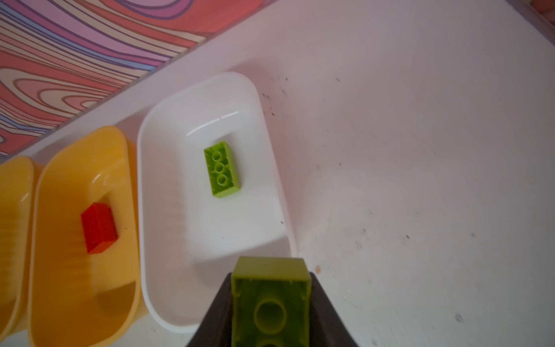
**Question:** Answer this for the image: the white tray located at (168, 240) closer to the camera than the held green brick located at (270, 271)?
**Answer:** No.

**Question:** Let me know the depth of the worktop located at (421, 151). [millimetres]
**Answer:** I'd say 217 mm.

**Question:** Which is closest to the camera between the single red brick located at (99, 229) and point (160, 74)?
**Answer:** The single red brick located at (99, 229) is closest.

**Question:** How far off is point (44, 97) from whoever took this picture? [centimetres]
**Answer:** The depth is 38.3 cm.

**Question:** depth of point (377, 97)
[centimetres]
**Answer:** I'd estimate 24.4 cm.

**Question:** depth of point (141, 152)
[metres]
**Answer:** I'd estimate 0.240 m.

